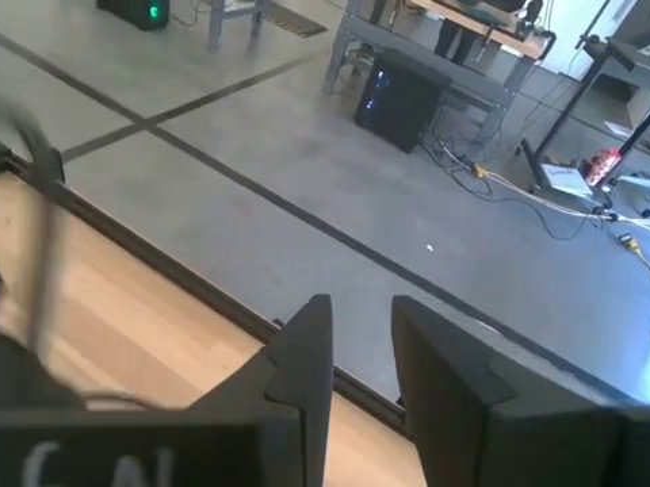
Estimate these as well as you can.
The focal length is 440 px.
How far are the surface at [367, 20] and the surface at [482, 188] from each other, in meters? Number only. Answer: 1.33
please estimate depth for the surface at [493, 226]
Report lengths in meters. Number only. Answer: 2.46
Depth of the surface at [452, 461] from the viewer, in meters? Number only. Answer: 0.07
